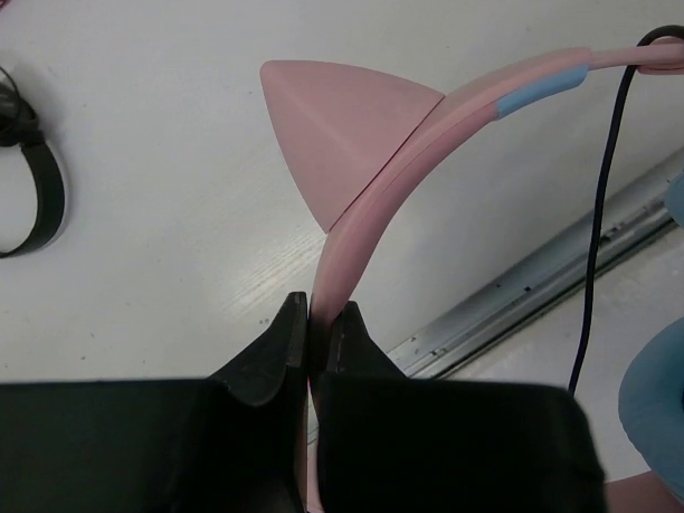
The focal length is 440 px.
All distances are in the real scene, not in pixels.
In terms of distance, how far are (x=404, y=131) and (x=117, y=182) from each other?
1.172ft

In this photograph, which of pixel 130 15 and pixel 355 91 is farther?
pixel 130 15

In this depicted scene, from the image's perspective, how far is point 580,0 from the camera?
312mm

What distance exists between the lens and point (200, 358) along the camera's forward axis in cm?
39.6

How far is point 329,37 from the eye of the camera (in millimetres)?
346

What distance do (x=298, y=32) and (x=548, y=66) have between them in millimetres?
294

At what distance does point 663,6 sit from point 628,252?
0.17 meters

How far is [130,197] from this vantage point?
0.39 meters

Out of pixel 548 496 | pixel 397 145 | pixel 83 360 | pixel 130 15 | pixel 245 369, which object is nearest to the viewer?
pixel 548 496

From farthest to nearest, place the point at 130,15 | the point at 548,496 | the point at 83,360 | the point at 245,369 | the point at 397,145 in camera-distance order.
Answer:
the point at 83,360 → the point at 130,15 → the point at 397,145 → the point at 245,369 → the point at 548,496

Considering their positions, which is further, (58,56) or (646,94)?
(58,56)

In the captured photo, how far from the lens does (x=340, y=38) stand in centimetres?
34.5

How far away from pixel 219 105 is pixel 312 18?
0.10 meters

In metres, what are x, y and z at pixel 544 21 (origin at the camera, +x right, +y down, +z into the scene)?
(0.148, -0.171, 0.317)

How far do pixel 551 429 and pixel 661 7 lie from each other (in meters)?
0.39

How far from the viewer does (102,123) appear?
0.39 metres

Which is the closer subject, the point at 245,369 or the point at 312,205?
the point at 245,369

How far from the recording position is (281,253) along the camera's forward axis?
1.219 ft

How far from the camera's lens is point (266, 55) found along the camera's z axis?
356mm

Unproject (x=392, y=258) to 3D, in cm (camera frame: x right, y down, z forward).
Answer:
(4.1, 0.2, 35.5)

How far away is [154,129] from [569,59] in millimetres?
359

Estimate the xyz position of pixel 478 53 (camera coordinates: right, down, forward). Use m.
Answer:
(0.103, -0.153, 0.327)

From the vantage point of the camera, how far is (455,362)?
35.7 cm
